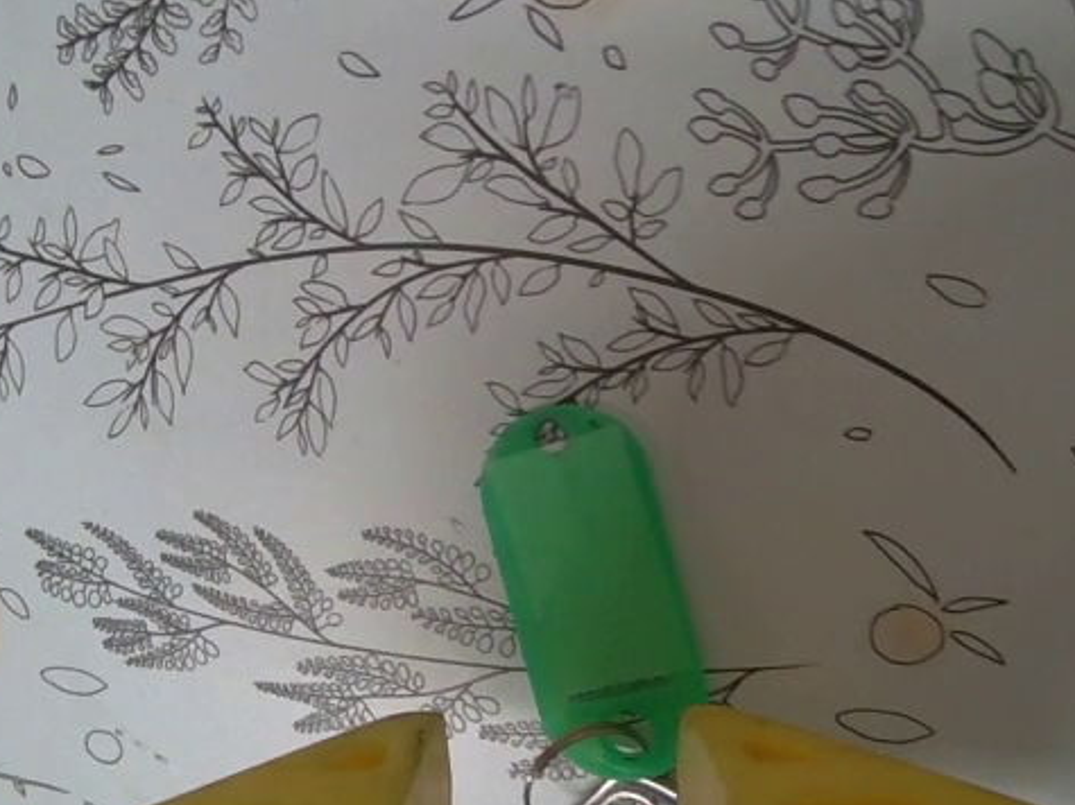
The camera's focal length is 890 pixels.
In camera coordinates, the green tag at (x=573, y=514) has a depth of 11 centimetres.
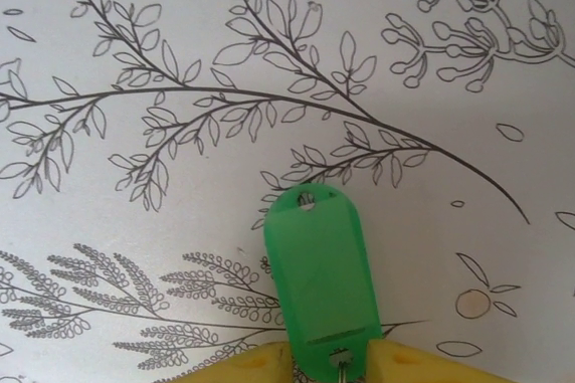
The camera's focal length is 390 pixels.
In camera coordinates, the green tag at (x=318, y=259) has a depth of 9 centimetres.
